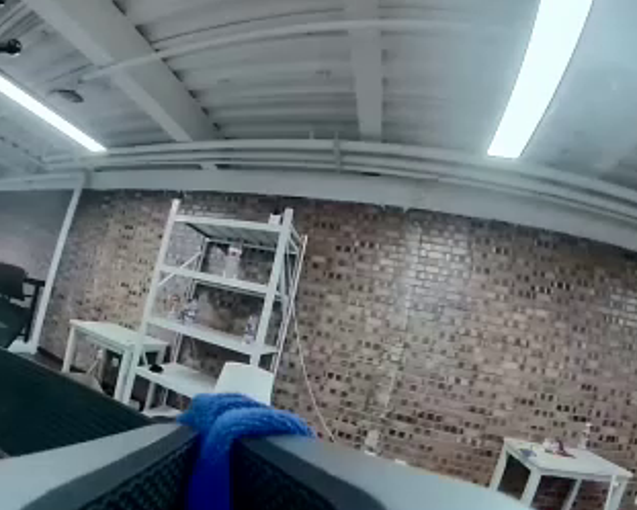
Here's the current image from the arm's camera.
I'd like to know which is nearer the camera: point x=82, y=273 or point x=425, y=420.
point x=425, y=420
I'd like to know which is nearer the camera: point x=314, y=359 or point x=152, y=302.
point x=152, y=302
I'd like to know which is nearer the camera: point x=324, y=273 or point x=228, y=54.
point x=228, y=54
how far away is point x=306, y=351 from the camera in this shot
252 centimeters
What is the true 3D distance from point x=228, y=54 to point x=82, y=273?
301 centimeters
